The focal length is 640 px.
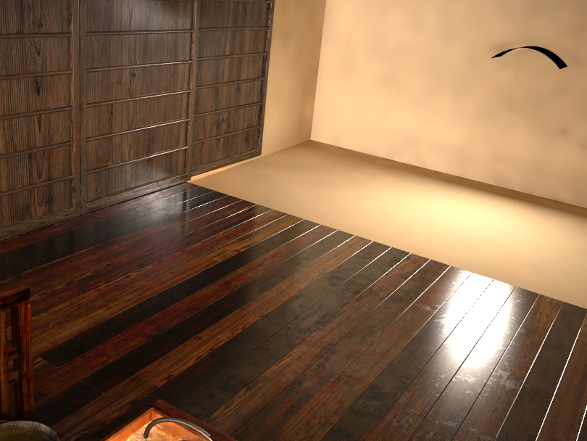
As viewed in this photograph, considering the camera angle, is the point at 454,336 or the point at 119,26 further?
the point at 119,26

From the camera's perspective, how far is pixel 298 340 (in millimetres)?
2672

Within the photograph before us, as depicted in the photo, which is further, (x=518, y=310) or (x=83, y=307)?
(x=518, y=310)

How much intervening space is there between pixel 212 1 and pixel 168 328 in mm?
2425

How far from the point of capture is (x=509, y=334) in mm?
2904

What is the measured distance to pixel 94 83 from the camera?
3.49 m

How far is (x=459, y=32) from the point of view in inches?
196

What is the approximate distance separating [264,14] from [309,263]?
7.36 ft

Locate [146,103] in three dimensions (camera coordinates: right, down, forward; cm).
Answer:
(-89, -71, 388)

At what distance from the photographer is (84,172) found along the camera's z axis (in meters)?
3.59

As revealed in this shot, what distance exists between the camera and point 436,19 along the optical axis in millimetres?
5037

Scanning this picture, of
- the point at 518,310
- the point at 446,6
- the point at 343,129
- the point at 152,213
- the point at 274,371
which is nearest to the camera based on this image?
the point at 274,371

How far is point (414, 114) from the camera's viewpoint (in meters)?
5.34

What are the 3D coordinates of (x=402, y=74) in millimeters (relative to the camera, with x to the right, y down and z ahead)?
(907, -1215, 5304)

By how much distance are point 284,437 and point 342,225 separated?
208 cm

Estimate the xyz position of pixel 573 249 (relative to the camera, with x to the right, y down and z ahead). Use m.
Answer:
(1.76, 0.18, 4.05)

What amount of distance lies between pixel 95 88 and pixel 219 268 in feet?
4.09

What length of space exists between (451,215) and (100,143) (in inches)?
92.9

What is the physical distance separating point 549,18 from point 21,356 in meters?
4.23

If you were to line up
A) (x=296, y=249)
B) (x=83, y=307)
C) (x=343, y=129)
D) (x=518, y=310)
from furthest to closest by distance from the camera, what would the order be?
(x=343, y=129) → (x=296, y=249) → (x=518, y=310) → (x=83, y=307)

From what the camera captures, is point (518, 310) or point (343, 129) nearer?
point (518, 310)

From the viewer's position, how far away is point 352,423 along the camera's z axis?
222 cm

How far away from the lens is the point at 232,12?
4.42m
